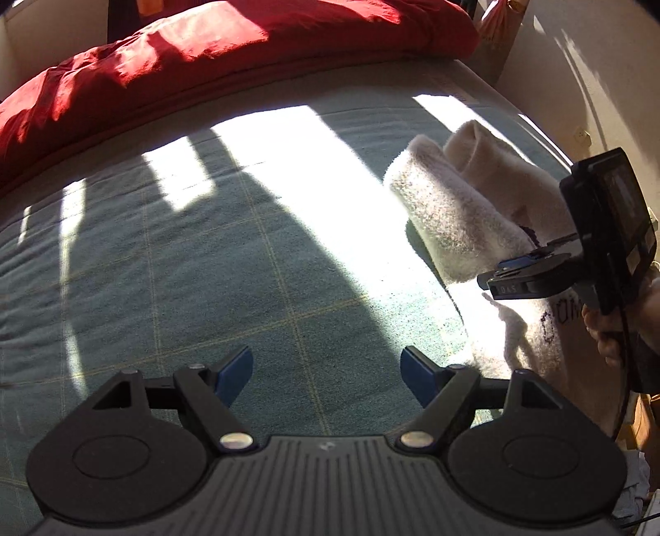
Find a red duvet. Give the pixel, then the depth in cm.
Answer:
(206, 54), 47.0 cm

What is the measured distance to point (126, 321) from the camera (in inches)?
12.41

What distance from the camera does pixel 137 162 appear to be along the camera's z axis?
44.7cm

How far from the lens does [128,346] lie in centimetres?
30.1

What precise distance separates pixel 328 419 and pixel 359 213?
260 millimetres

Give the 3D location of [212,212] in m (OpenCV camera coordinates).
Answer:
(-0.158, -0.090, 0.397)

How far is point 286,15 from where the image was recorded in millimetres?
524

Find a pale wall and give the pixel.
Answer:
(578, 62)

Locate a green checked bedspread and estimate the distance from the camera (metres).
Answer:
(206,268), 0.356 metres

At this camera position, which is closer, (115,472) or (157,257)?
(115,472)

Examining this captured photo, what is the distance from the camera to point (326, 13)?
0.54 meters

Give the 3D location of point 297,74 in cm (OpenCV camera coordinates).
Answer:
(-6.6, -45.4, 57.7)

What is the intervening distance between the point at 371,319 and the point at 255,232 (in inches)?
7.15

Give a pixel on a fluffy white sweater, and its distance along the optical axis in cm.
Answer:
(454, 223), 30.8 cm

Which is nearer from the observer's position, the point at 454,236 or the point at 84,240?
the point at 454,236

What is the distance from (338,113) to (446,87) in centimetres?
34.8

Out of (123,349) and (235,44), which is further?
(235,44)

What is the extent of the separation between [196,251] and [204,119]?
30.9 cm

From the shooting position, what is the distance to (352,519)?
3.9cm

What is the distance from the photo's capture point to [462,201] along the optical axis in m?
0.30

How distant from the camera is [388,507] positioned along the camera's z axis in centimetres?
4.1
